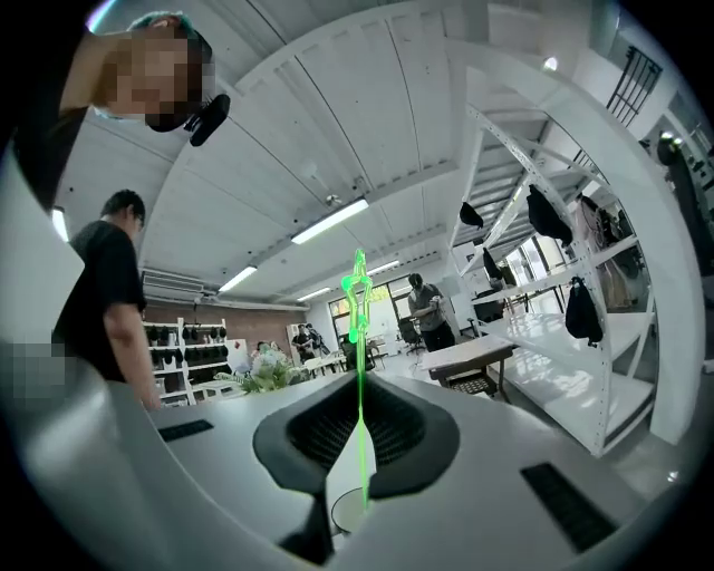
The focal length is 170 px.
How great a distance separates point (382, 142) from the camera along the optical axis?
5.476 ft

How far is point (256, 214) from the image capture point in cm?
215.2

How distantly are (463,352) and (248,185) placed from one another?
2955mm

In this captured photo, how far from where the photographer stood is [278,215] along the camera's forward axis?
2333mm

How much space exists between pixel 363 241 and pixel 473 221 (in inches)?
112.58

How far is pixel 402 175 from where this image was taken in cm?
226.2

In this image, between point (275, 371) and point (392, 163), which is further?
point (392, 163)

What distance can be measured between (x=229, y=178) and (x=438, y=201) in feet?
11.668

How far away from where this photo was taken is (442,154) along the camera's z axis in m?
1.964

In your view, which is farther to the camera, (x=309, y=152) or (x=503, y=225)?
(x=309, y=152)

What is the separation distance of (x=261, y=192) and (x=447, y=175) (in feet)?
8.958

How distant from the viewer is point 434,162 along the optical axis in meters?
2.096

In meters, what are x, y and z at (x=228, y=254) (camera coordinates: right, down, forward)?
(-2.517, -0.591, 2.733)

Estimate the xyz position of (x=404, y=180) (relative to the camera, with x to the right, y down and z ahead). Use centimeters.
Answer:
(69.8, -162.3, 229.2)

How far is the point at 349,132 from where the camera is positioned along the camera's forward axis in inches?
57.34

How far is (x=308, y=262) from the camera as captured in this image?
4.079m

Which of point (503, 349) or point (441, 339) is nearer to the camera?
point (503, 349)

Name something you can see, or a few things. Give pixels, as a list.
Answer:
- white ribbed ceiling (336, 124)
